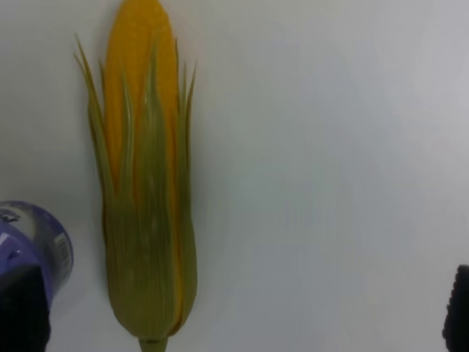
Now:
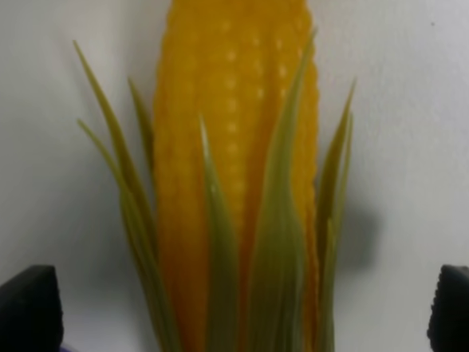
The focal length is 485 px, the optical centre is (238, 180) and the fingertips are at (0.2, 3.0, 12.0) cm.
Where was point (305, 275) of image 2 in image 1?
[168, 144]
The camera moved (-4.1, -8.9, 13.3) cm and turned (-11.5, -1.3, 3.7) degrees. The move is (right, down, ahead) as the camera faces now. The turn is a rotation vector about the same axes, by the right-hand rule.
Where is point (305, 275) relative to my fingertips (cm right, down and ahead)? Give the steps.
In image 1: (168, 144)
Lens distortion: small
Without the rotation = (168, 144) rotated by (11.5, 1.3, -3.7) degrees = (172, 48)
Parallax in y = 48 - 275 = -227 px
Pixels from centre = 48 - 180 = -132 px
Depth = (focal length * move down - pixels from centre * move ahead) / parallax = (485 * (-8.9) - (-132) * 13.3) / (-227) = (-4316.5 - (-1755.6)) / (-227) = -2560.9 / (-227) = 11.3 cm
Right of the camera = (x - centre x) * depth / focal length = (305 - 238) * 11.3 / 485 = 1.6 cm
Down from the camera = (y - centre y) * depth / focal length = (275 - 180) * 11.3 / 485 = 2.2 cm
From the fingertips = (right, down, depth) - fingertips = (1.6, 2.2, 11.3) - (0.2, 3.0, 12.0) = (1.4, -0.8, -0.7) cm
If I closed now, would that point be between the fingertips? maybe
